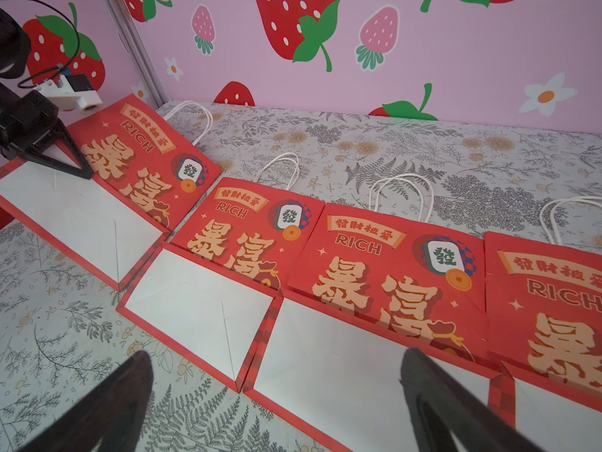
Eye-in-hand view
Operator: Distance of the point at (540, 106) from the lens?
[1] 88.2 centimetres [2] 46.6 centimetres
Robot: 2
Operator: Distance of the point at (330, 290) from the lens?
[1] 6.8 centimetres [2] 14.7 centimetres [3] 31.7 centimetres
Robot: 3
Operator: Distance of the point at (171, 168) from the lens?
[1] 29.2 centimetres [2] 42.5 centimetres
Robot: 2
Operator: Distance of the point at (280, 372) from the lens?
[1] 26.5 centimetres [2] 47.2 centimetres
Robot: 1
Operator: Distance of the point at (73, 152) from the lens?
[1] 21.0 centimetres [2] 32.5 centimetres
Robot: 2
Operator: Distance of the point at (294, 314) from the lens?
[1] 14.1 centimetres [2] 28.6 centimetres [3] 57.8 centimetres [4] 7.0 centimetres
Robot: 2
